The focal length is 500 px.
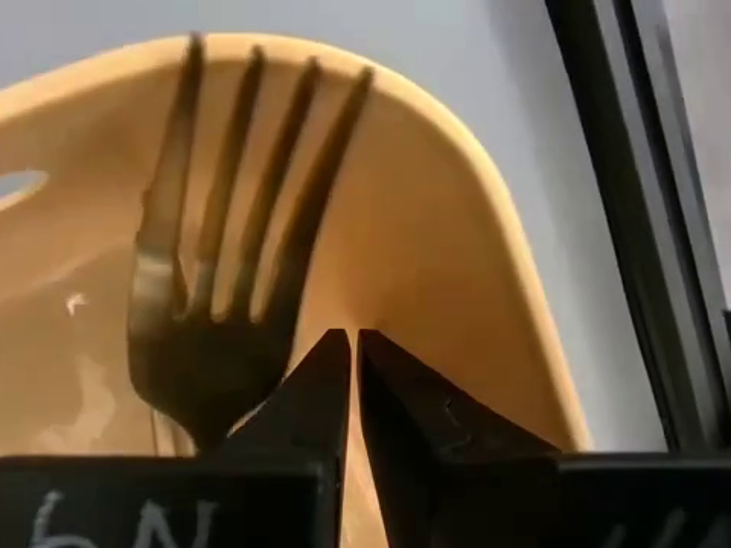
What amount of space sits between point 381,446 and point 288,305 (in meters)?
0.053

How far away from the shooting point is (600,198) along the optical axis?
6.98 inches

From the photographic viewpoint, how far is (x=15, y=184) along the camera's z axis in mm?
105

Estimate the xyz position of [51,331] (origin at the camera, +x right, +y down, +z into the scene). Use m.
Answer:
(-0.078, 0.014, 0.115)

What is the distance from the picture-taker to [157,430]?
12.7 cm

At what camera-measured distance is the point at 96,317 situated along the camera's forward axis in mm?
118

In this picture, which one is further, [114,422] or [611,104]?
[611,104]

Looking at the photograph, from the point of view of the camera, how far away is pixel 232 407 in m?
0.124

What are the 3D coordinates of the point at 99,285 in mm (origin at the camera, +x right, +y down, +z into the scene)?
(-67, 3, 118)

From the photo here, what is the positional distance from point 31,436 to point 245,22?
120mm

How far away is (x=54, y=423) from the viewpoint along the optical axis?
0.117 meters

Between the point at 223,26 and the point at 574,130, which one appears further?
the point at 574,130

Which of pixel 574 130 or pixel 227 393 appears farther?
pixel 574 130

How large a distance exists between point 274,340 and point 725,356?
0.176 meters

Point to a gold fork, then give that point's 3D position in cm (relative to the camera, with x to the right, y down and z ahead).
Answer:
(207, 353), at (-4.0, 2.0, 12.3)

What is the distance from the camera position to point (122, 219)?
0.117 m

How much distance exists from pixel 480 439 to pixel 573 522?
0.025 metres

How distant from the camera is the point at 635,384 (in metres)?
0.193
